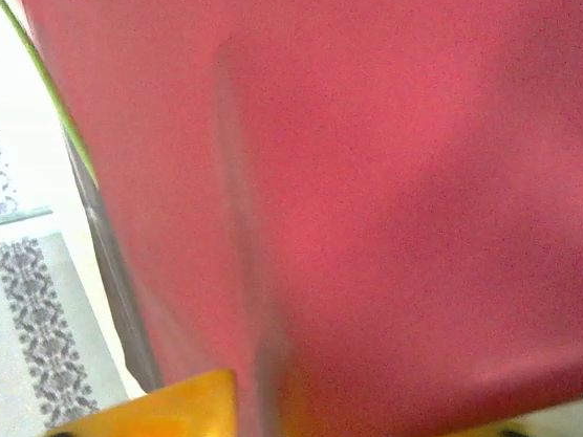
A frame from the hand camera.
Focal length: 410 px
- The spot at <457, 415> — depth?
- About 6.9 centimetres.
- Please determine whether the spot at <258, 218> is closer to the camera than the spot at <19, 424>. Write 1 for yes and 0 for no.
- 1
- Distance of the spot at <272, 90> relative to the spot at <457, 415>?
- About 8.9 centimetres, straight-line.
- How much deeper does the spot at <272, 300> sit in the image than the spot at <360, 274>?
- Something like 2.4 centimetres.
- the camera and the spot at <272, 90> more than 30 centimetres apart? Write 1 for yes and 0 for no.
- 0
